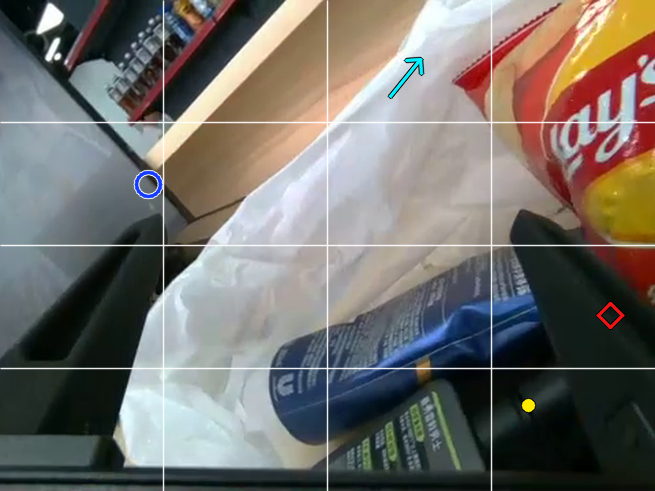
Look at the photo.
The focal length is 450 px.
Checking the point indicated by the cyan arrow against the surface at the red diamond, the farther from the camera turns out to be the point indicated by the cyan arrow.
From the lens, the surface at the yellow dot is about 5.2 inches away.
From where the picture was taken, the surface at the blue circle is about 16.9 inches away.
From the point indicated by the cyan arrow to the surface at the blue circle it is 12.7 inches.
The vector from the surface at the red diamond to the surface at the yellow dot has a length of 2.2 inches.
